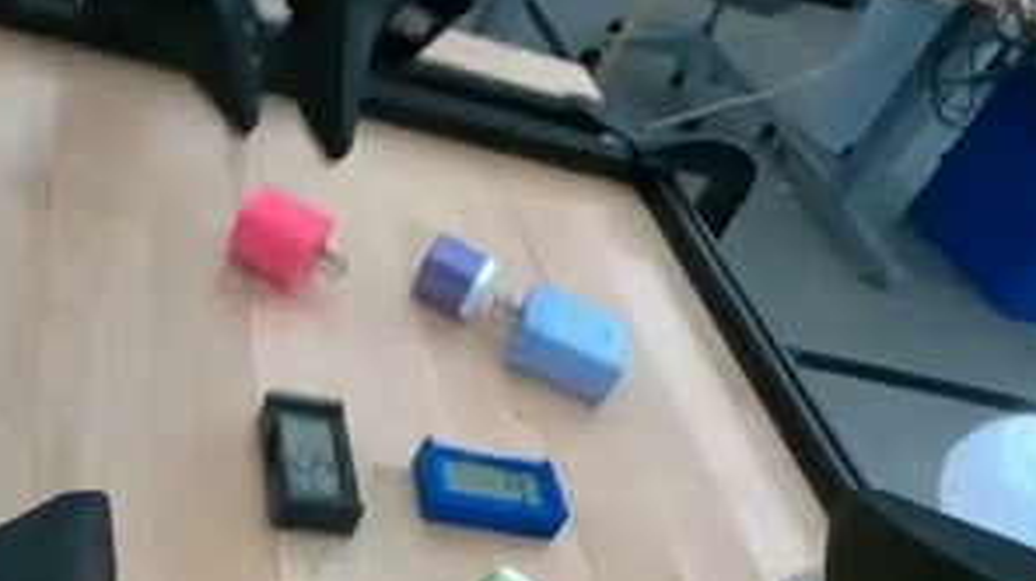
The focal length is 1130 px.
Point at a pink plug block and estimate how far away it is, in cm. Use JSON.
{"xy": [278, 236], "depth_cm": 54.0}
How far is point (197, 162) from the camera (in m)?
0.611
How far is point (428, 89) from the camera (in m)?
0.752
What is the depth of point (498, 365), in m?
0.567
